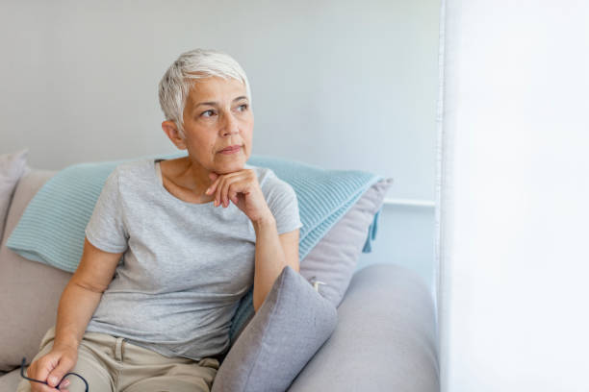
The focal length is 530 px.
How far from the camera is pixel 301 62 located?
70.7 inches

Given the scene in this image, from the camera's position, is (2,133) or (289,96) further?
(2,133)

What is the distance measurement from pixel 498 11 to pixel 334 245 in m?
0.80

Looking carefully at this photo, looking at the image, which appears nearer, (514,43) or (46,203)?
(514,43)

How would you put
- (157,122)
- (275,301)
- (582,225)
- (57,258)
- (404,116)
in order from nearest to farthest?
(582,225) < (275,301) < (57,258) < (404,116) < (157,122)

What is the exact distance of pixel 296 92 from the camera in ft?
5.98

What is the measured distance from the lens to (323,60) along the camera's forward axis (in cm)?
177

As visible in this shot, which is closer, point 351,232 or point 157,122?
point 351,232

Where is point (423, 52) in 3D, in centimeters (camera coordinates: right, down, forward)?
(40, -45, 164)

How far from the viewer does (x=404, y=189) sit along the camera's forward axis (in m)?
1.76

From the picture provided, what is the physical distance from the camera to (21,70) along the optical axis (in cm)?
214

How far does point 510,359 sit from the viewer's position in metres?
0.73

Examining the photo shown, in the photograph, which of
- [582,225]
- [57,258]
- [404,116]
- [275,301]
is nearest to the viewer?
[582,225]

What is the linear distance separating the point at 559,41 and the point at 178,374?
98 cm

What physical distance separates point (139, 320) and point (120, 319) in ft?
0.15

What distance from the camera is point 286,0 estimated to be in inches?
69.9

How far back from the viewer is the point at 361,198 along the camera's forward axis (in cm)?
147

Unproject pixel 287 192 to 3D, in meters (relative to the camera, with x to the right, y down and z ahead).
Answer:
(-0.02, -0.01, 1.28)

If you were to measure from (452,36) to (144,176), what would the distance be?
2.53 feet

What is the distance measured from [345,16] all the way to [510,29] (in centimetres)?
107

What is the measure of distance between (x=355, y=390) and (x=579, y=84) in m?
0.59

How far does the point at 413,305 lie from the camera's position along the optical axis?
4.43ft

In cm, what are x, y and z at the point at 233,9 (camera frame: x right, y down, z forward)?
(-22, -66, 186)
